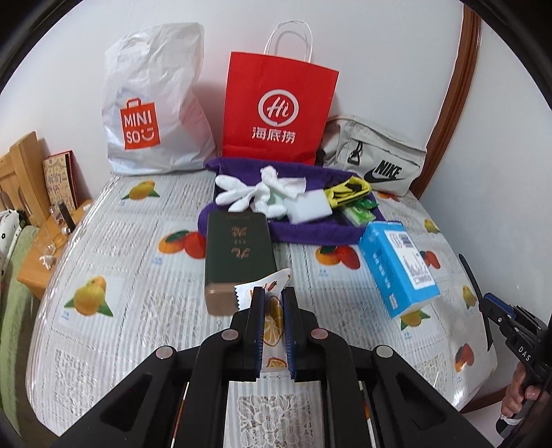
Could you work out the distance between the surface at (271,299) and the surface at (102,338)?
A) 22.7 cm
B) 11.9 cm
A)

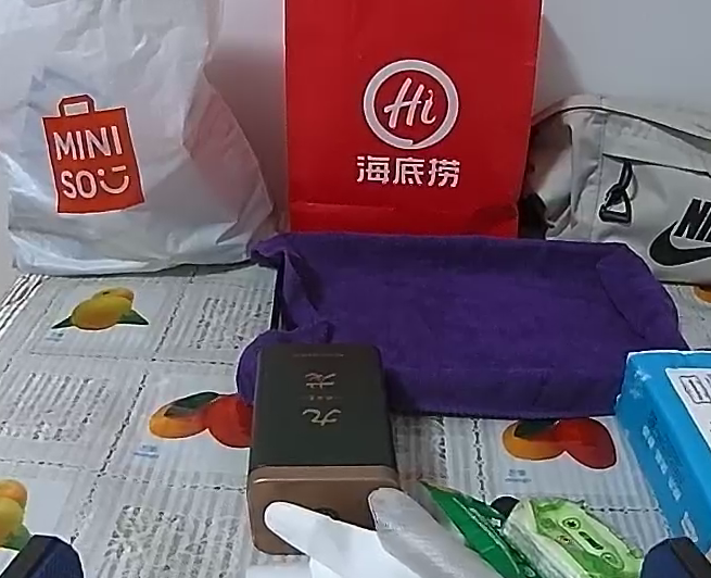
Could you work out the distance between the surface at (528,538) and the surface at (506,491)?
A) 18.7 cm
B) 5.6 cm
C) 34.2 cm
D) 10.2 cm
D)

